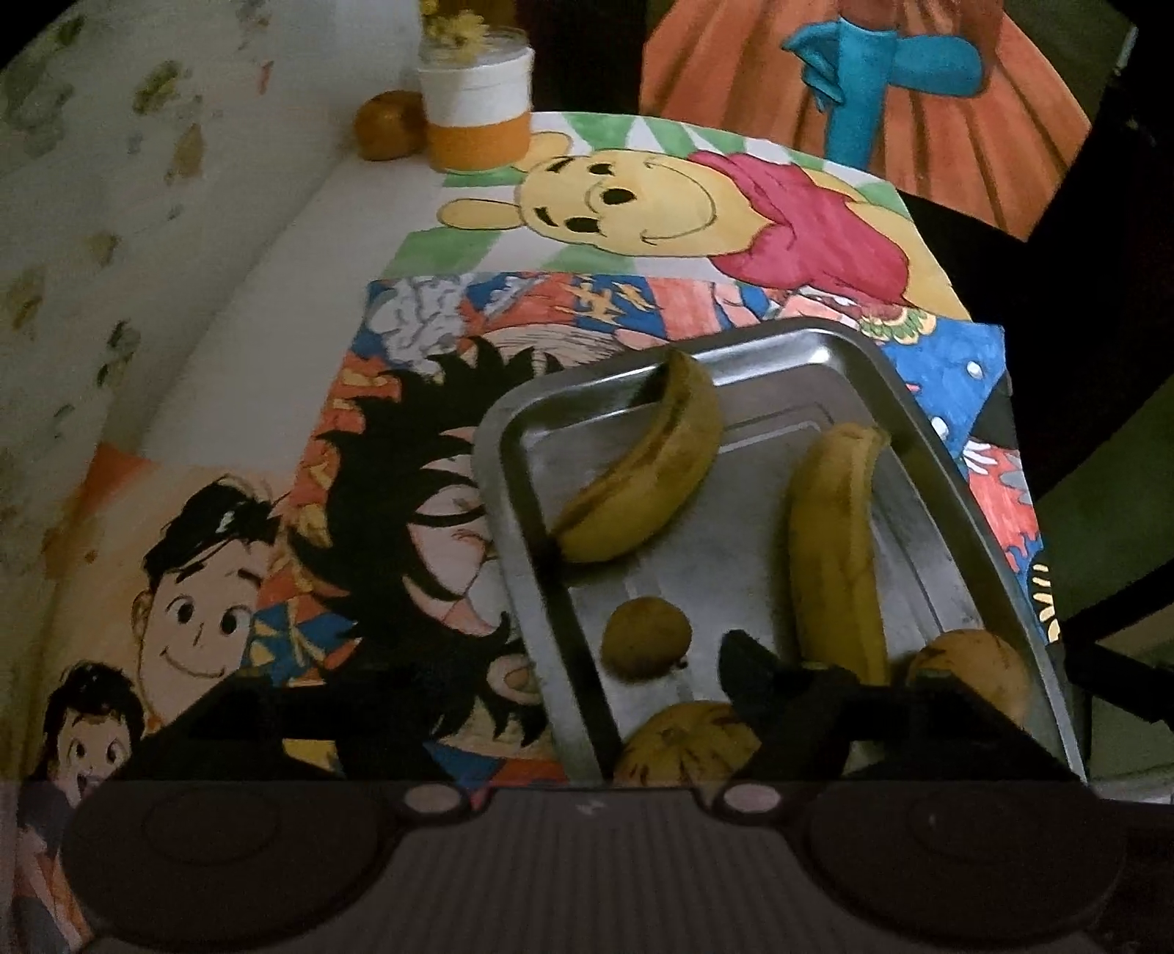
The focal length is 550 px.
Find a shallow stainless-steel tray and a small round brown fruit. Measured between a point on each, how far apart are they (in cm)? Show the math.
Shallow stainless-steel tray: pixel (911, 539), depth ≈ 21.2 cm
Small round brown fruit: pixel (646, 637), depth ≈ 18.0 cm
Offset across the image ≈ 12.7 cm
Depth offset = 21.2 - 18.0 = 3.2 cm
Distance = sqrt(offset across the image^2 + depth offset^2) = sqrt(12.7^2 + 3.2^2) = 13.1 cm
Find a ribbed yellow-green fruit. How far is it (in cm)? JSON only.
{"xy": [690, 742], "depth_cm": 14.2}
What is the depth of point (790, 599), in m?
0.204
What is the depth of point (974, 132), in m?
0.434
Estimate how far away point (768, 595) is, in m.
0.205
